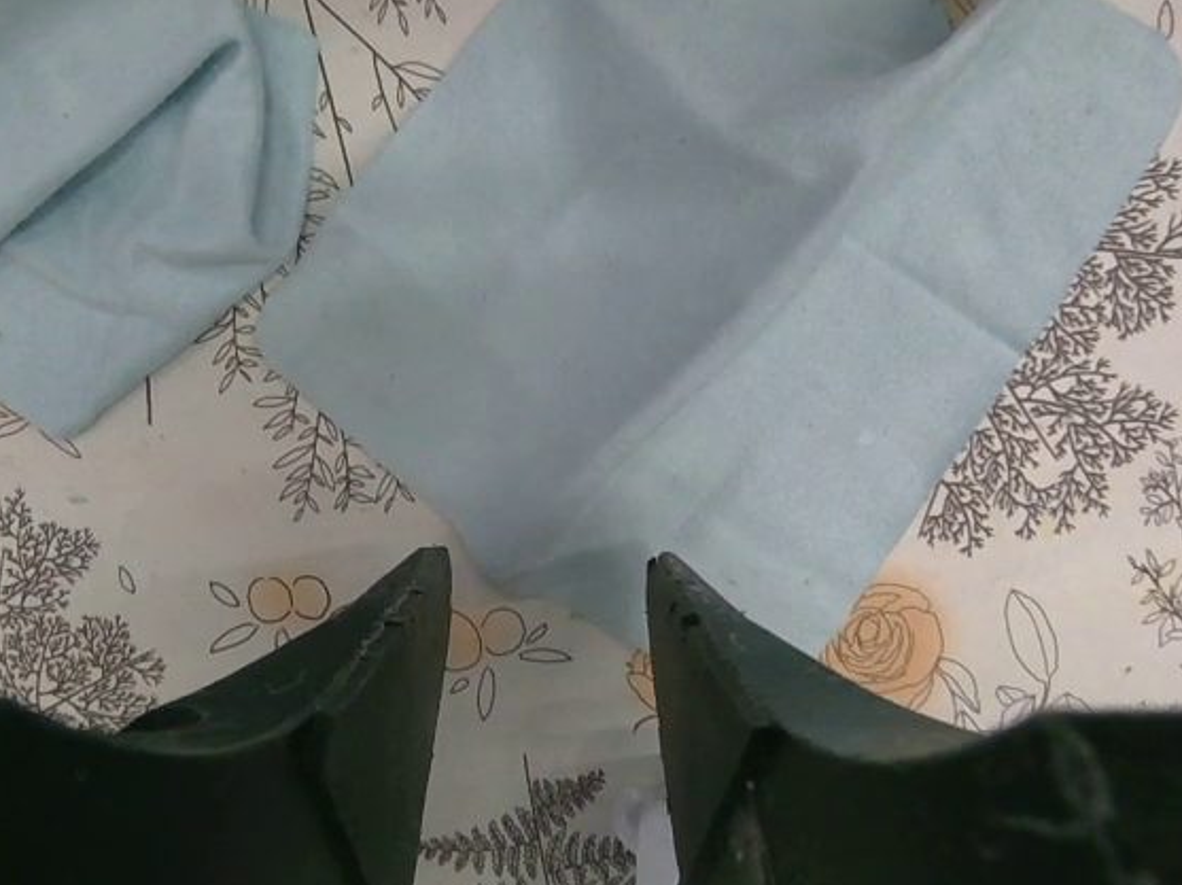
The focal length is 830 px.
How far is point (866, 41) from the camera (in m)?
0.14
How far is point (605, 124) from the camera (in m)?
0.14
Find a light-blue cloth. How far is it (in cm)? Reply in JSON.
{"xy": [716, 240], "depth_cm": 14.7}
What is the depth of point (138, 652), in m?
0.16
